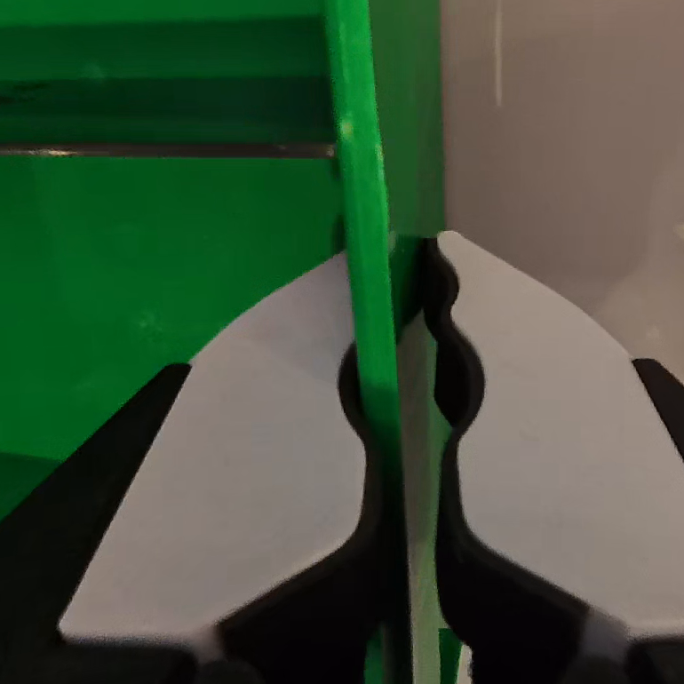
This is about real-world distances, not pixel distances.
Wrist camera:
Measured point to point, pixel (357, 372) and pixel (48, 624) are 46 mm apart.
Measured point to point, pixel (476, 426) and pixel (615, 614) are 27 mm apart.
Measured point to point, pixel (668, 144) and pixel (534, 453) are 106 mm apart.
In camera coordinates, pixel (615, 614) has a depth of 65 mm.
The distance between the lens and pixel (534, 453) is 82 mm.
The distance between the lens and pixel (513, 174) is 169 mm.
